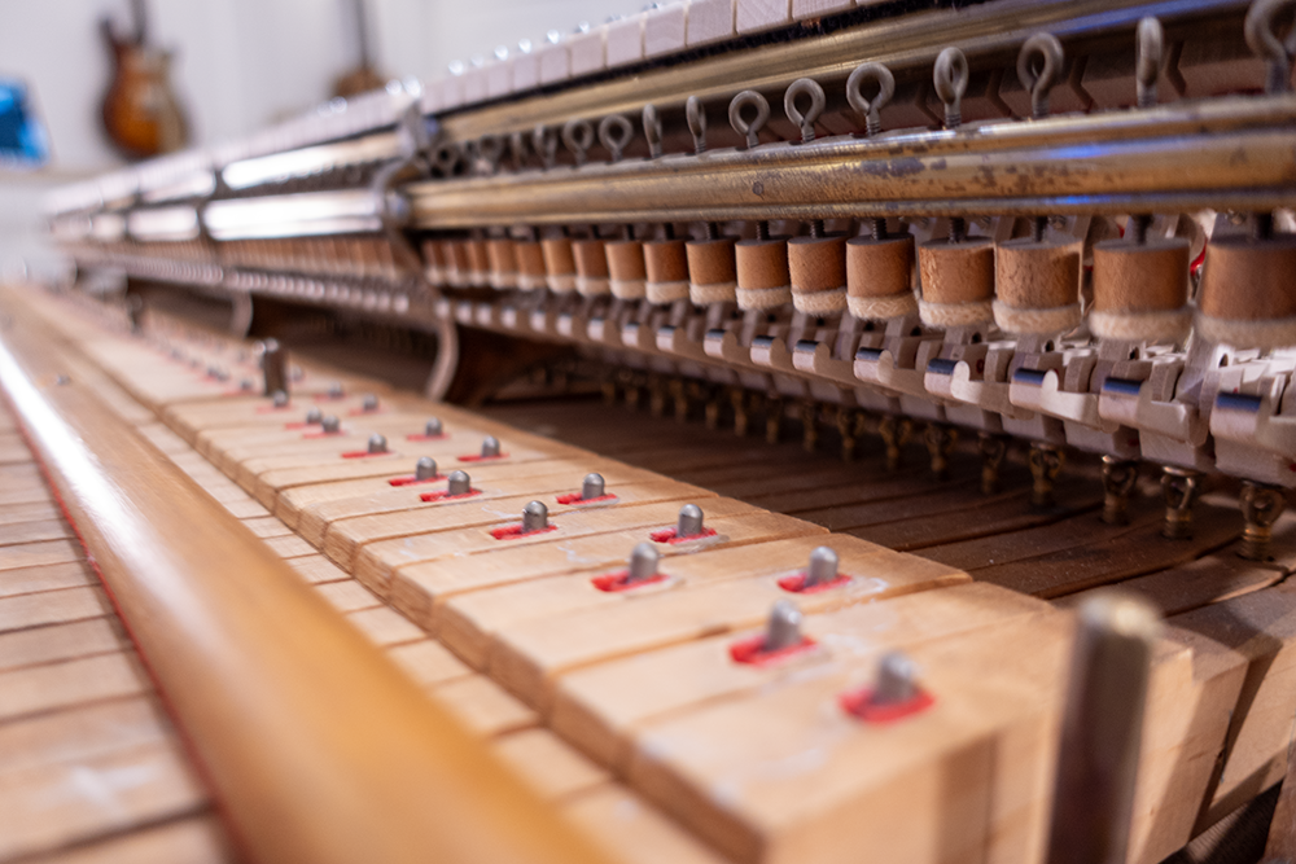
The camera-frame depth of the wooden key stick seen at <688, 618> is 14 cm.
